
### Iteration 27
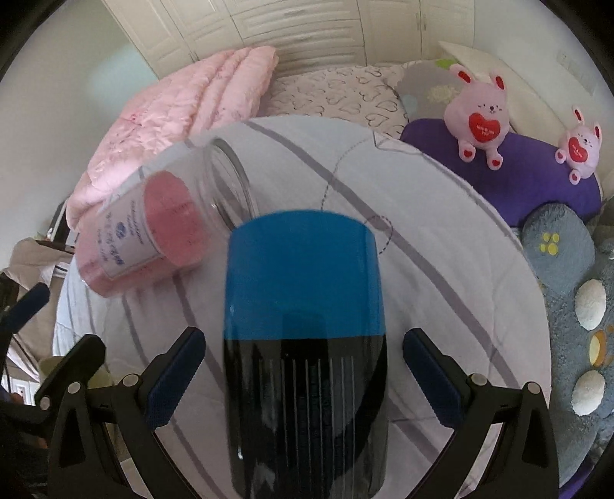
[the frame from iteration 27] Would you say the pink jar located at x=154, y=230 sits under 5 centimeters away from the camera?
Nope.


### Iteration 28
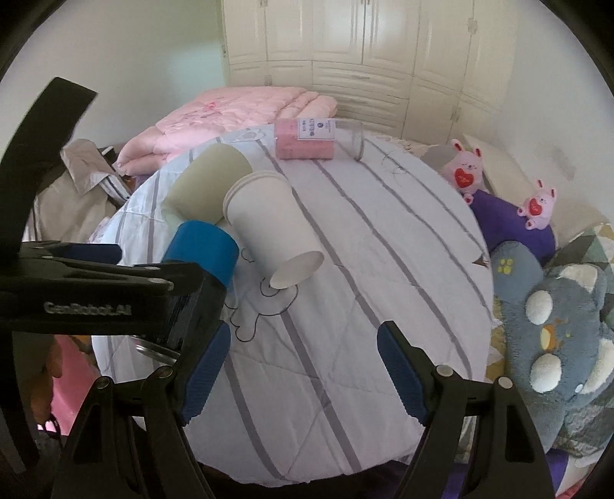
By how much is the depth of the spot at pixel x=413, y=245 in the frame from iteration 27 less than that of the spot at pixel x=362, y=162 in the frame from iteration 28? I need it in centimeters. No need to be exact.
22 centimeters.

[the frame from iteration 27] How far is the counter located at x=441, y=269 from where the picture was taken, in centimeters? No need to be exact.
Roughly 11 centimeters.

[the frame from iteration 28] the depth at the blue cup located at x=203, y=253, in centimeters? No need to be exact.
Roughly 17 centimeters.

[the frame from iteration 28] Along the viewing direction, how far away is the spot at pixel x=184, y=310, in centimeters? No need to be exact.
Roughly 14 centimeters.

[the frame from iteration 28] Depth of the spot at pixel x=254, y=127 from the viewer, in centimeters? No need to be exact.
Roughly 44 centimeters.

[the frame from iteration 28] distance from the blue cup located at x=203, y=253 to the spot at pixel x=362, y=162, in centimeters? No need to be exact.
Roughly 29 centimeters.

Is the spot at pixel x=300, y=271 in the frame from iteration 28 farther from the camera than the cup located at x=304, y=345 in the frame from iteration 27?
Yep.

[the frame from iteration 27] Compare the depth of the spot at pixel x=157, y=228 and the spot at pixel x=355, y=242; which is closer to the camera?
The spot at pixel x=355, y=242.

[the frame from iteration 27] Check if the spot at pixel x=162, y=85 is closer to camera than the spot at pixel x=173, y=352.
Nope.

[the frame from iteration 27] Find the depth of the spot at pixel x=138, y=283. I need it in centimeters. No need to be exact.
Roughly 13 centimeters.

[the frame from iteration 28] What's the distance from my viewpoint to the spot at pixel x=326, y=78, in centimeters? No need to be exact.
Roughly 145 centimeters.

